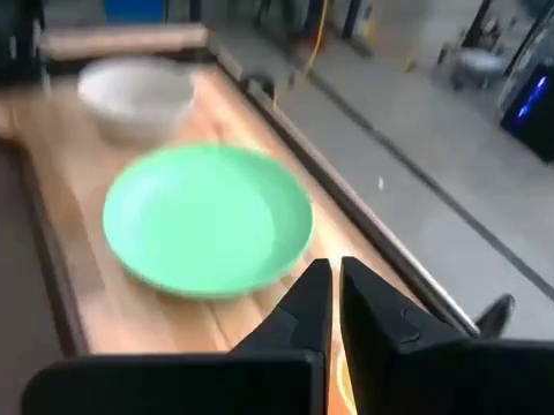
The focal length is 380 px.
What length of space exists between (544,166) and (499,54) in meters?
1.295

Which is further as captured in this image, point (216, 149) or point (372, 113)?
point (372, 113)

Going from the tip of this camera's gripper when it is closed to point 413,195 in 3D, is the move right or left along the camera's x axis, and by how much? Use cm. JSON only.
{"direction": "right", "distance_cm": 76.5}

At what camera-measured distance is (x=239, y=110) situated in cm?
69.6

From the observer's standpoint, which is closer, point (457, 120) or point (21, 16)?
point (21, 16)

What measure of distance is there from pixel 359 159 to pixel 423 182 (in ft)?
1.314

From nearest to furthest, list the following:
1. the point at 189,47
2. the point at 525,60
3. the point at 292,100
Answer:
the point at 189,47 → the point at 292,100 → the point at 525,60

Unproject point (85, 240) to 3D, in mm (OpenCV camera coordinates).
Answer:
(-225, 39, 449)

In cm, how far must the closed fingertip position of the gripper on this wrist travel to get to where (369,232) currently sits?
41.4

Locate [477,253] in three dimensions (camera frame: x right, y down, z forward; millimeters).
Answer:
(1016, 231, 1835)

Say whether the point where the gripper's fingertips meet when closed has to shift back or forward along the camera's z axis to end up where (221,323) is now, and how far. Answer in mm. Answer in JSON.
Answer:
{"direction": "forward", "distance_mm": 293}

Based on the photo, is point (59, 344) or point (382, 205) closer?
point (59, 344)

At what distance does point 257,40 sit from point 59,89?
112.67 inches

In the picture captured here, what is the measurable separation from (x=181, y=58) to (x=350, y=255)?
22.03 inches

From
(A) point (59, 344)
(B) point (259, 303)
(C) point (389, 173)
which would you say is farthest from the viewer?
(C) point (389, 173)

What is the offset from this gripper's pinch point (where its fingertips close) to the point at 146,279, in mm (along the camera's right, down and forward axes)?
(-149, 54, 277)

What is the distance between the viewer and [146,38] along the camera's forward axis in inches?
32.18

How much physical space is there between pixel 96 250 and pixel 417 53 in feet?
12.366

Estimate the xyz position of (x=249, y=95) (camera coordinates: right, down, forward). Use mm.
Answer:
(-51, -216, 719)

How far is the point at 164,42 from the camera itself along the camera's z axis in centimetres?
81.2

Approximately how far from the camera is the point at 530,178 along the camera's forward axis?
2391mm

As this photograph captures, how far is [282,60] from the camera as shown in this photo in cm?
304.0

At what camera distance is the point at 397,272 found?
47.6 centimetres

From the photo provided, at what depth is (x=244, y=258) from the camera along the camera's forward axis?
0.457 meters

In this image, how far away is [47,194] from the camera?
0.488m

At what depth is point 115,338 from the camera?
0.374m

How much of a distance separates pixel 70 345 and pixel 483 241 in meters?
2.008
